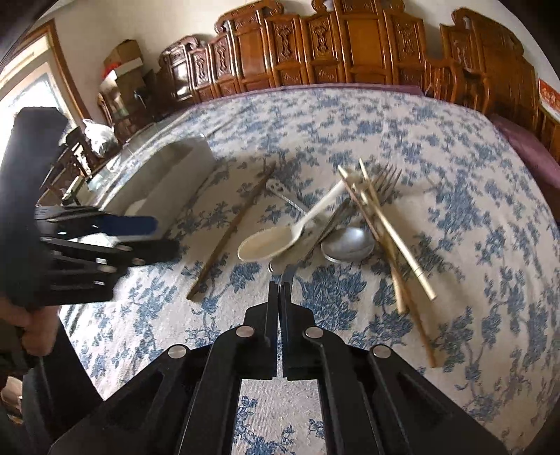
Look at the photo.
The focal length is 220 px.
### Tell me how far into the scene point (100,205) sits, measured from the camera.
Approx. 16 in

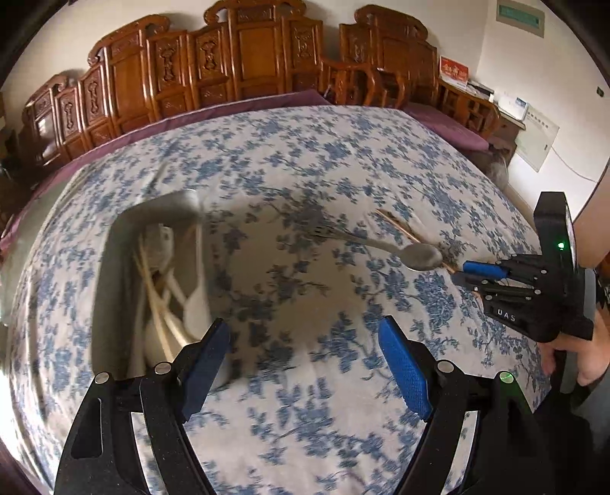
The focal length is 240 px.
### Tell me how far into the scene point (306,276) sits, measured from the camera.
Approx. 9 in

